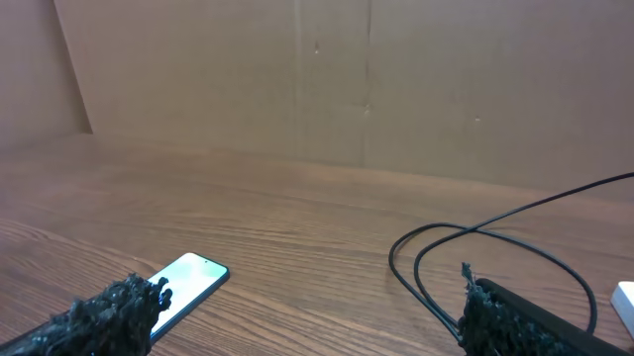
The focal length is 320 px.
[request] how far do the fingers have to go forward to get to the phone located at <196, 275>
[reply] 21.4 cm.
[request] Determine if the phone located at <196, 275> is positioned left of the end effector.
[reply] Yes
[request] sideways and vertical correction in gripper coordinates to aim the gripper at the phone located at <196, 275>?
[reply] Left: 13.6 cm, down: 18.4 cm.
